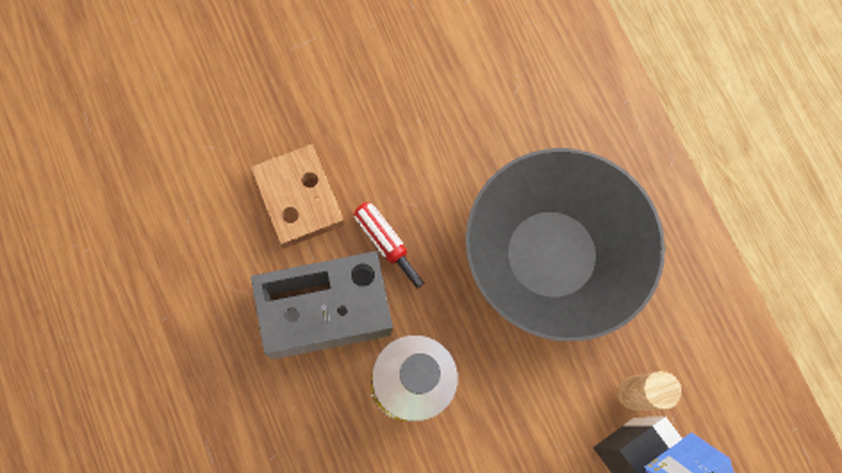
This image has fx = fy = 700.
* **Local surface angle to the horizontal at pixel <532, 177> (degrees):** 45
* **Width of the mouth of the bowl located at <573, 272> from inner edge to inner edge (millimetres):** 177
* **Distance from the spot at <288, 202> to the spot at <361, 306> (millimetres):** 137
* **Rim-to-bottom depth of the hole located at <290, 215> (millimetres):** 17
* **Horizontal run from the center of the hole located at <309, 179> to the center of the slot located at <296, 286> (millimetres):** 115
